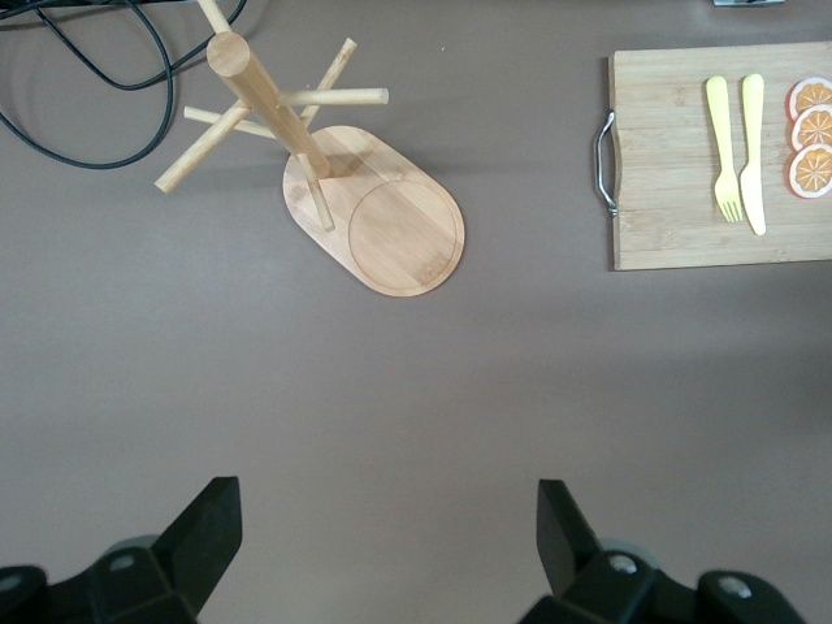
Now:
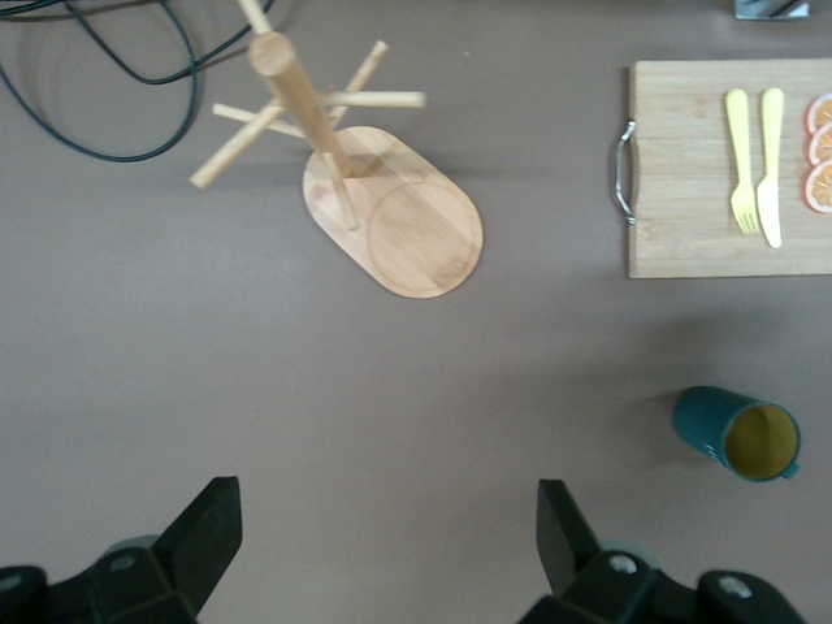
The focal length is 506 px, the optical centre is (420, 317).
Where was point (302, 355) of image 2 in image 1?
[287, 357]
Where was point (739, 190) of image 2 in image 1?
[722, 178]
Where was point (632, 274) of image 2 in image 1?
[617, 266]
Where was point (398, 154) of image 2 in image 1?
[377, 152]
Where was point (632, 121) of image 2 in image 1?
[612, 112]
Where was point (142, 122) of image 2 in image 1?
[119, 129]
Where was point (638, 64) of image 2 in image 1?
[617, 54]
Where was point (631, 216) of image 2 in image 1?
[614, 207]
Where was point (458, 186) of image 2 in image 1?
[438, 183]
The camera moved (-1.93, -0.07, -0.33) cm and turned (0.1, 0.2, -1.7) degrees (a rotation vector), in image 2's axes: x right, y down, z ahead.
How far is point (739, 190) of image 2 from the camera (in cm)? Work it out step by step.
Same point in image 1: (722, 178)
Lens distortion: small
Corrected for the turn = (722, 178) rotated by (-0.1, -0.2, 1.7) degrees = (723, 188)
Shift in x = 723 − 739 = -16 px
Pixels from centre = 723 − 420 = 303 px
Depth = (focal length × move right − pixels from centre × move ahead) / shift = (506 × (-1.93) − 303 × (-0.33)) / (-16) = (-976.58 − (-99.99)) / (-16) = -876.59 / (-16) = 54.8 cm
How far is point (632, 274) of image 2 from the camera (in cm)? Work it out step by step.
Same point in image 1: (617, 266)
Lens distortion: small
Corrected for the turn = (617, 266) rotated by (-0.1, -0.2, 1.7) degrees = (616, 273)
Shift in x = 616 − 632 = -16 px
Pixels from centre = 616 − 420 = 196 px
Depth = (focal length × move right − pixels from centre × move ahead) / shift = (506 × (-1.93) − 196 × (-0.33)) / (-16) = (-976.58 − (-64.68)) / (-16) = -911.9 / (-16) = 57.0 cm
